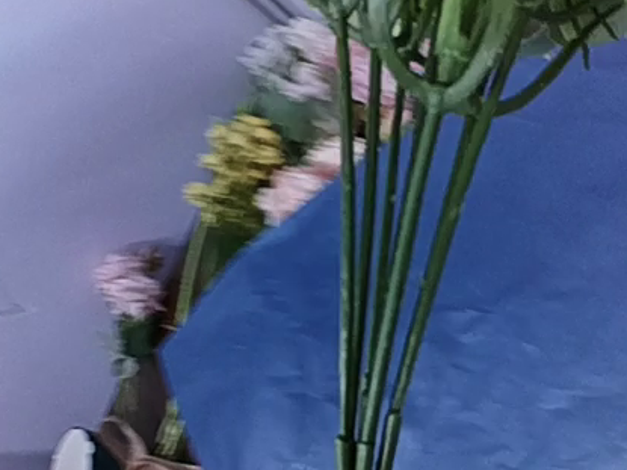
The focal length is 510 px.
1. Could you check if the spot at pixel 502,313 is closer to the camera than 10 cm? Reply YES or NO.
NO.
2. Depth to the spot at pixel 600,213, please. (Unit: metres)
I'd estimate 0.266 m.
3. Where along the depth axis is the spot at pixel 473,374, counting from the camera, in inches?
11.0 in or so.
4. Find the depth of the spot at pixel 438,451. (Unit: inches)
Estimated at 10.7 in.
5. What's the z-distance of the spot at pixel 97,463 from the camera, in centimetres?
About 43.9 cm from the camera.
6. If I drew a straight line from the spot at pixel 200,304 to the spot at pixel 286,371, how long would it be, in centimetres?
~9.7 cm
